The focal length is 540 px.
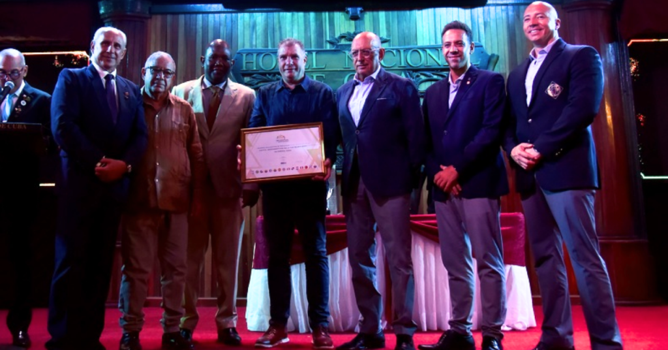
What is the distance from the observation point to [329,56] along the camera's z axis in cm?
489

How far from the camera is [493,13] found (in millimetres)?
4965

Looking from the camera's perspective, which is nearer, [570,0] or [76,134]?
[76,134]

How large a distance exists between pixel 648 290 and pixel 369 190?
121 inches

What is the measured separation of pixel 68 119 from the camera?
8.29 ft

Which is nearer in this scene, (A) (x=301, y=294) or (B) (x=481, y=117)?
(B) (x=481, y=117)

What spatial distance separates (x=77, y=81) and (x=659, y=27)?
4538 millimetres

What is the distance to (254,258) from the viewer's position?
3.48m

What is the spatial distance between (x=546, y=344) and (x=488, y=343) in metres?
0.27

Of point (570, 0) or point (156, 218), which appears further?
point (570, 0)

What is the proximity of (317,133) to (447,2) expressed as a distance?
9.34 ft

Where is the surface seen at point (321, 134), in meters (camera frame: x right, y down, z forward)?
(-0.07, -0.21, 2.78)

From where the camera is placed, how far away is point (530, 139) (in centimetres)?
247

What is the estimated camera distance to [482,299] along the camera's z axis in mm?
2504

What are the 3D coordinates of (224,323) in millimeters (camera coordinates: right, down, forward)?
(-609, 822, 2980)

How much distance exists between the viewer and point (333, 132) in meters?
2.93

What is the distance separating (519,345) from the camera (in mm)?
2809

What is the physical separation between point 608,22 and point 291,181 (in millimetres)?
3509

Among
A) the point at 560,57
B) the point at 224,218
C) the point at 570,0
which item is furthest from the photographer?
the point at 570,0

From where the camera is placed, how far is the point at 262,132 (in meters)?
2.85

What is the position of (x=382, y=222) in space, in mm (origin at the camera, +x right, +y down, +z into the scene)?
(242, 236, 2680)

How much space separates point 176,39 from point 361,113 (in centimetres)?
286

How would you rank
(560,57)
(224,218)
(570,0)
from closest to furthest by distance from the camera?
1. (560,57)
2. (224,218)
3. (570,0)
